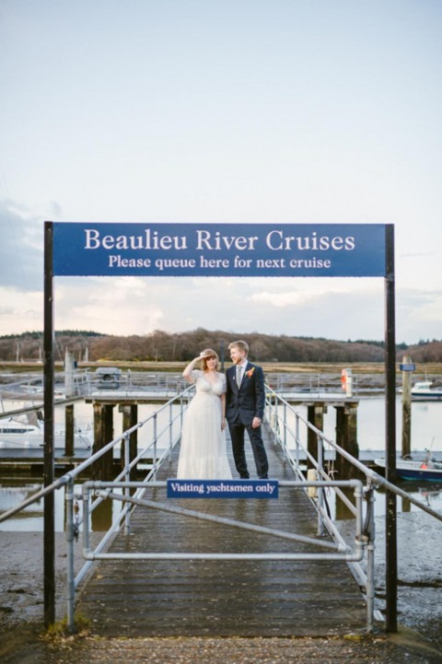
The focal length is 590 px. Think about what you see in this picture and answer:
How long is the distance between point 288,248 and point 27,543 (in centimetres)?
531

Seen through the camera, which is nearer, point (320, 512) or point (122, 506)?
point (320, 512)

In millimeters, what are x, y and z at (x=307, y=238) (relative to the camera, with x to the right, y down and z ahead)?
(614, -663, 4191)

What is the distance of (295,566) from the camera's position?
4.61 meters

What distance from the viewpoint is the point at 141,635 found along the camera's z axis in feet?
11.7

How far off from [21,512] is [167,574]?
12.2 meters

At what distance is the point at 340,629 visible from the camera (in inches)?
144

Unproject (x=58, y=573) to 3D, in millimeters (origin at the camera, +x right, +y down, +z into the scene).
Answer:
(-1720, 2554, 6223)

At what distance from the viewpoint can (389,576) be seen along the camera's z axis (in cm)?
400

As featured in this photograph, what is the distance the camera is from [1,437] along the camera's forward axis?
24.1 metres

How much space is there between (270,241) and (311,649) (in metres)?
2.62

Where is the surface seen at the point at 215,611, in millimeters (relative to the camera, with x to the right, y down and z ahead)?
(-39, 1835, 3865)

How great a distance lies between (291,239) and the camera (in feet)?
13.7

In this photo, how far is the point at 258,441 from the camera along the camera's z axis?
6855 millimetres

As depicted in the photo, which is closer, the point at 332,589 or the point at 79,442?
the point at 332,589

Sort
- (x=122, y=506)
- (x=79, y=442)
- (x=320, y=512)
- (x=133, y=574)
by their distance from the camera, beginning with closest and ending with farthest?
(x=133, y=574)
(x=320, y=512)
(x=122, y=506)
(x=79, y=442)

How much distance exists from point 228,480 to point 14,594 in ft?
9.69

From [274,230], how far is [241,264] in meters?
0.34

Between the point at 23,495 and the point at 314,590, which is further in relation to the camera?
the point at 23,495

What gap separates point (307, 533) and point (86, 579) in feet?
6.82

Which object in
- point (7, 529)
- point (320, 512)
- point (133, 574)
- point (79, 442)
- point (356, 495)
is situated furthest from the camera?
point (79, 442)

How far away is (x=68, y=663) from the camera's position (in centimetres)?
329

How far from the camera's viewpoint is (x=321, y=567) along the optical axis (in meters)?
4.57
